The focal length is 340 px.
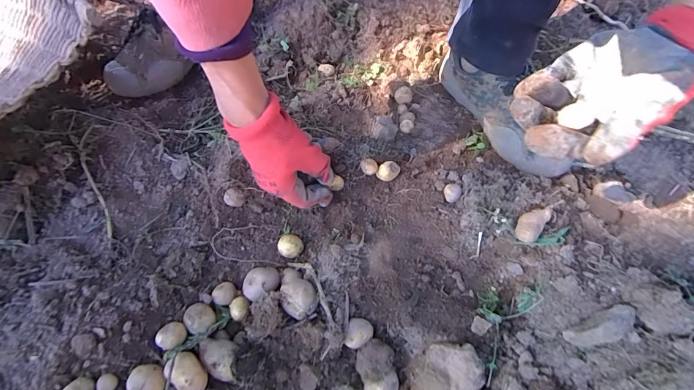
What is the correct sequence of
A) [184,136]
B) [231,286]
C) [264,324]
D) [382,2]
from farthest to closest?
[382,2] → [184,136] → [231,286] → [264,324]

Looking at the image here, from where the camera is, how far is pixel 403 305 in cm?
35.5

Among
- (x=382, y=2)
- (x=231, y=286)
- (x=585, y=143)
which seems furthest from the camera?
(x=382, y=2)

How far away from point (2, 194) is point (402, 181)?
454mm

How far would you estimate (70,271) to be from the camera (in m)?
0.346

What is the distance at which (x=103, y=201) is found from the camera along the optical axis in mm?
396

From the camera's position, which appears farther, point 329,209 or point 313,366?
point 329,209

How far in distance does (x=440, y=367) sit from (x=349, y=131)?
0.299m

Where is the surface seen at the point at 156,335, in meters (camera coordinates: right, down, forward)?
(-0.183, 0.135, 0.327)

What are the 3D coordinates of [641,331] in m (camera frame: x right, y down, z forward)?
(0.254, 0.118, 0.293)

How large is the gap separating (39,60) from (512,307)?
0.567 meters

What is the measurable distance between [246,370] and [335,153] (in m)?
0.249

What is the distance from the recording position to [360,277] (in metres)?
0.374

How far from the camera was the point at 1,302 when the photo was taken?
32.2cm

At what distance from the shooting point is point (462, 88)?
1.499 ft

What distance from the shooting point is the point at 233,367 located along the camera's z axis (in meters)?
0.315

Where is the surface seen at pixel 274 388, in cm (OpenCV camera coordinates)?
(-7.2, 19.2, 33.8)

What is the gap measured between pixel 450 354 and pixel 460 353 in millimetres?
10

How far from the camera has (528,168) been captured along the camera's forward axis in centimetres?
41.1

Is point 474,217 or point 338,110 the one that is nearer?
point 474,217

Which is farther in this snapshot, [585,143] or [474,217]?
[474,217]

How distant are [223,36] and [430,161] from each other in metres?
0.276

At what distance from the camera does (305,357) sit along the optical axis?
0.341 meters
